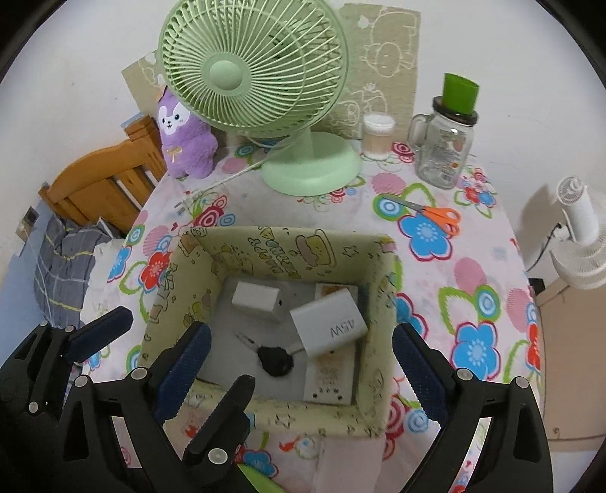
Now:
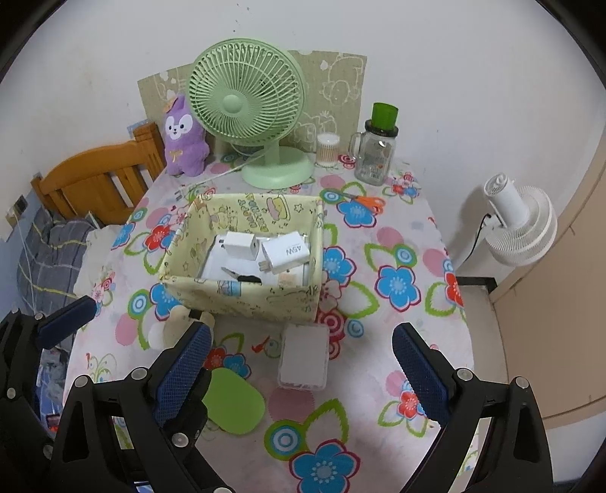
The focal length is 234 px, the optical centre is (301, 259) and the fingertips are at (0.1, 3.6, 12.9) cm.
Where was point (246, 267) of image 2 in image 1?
[269, 334]
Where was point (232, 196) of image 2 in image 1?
[239, 231]
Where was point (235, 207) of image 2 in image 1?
[245, 247]
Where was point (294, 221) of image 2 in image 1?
[342, 268]
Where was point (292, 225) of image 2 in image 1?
[339, 273]
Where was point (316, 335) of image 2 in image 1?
[368, 447]
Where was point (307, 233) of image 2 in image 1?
[361, 283]
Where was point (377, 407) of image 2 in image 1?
out of view
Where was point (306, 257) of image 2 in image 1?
[362, 334]
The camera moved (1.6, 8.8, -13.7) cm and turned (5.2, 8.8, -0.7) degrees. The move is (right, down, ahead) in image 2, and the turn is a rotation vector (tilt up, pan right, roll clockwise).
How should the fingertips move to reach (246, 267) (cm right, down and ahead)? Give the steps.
In image 1: (269, 334)
Lens distortion: small
Without the rotation = (269, 334) rotated by (-5.2, -8.8, 0.7) degrees = (228, 361)
Parallax in y = 361 - 267 = 94 px
Pixels from centre = 361 - 259 = 102 px
Depth = (focal length * move down - pixels from centre * move ahead) / parallax = (234 * 8.8 - 102 * (-13.7)) / 94 = (2059.2 - (-1397.4)) / 94 = 3456.6 / 94 = 36.8 cm
Right of the camera ≈ -8.8 cm
Down from the camera ≈ 1.2 cm
Offset = (right, down, depth) - fingertips = (-8.8, 1.2, 36.8) - (0.1, 3.6, 12.9) = (-8.9, -2.4, 23.9) cm
Between the fingers? no
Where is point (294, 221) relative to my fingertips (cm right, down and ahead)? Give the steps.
In image 1: (342, 268)
Lens distortion: small
Without the rotation = (342, 268) rotated by (-5.2, -8.8, 0.7) degrees = (306, 289)
Parallax in y = 289 - 221 = 68 px
Pixels from centre = 289 - 259 = 30 px
Depth = (focal length * move down - pixels from centre * move ahead) / parallax = (234 * 8.8 - 30 * (-13.7)) / 68 = (2059.2 - (-411)) / 68 = 2470.2 / 68 = 36.3 cm
Right of the camera = (x - centre x) * depth / focal length = (294 - 301) * 36.3 / 234 = -1.1 cm
Down from the camera = (y - centre y) * depth / focal length = (221 - 259) * 36.3 / 234 = -5.9 cm
Offset = (right, down, depth) - fingertips = (-1.1, -5.9, 36.3) - (0.1, 3.6, 12.9) = (-1.2, -9.5, 23.4) cm
Between the fingers? no
